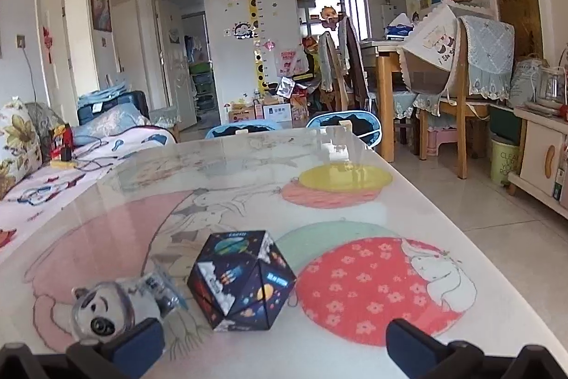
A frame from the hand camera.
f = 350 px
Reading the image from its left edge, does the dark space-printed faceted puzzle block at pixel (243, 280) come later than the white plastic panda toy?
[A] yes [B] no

A

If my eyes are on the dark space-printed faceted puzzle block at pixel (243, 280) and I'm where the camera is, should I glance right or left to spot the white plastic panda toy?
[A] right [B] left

B

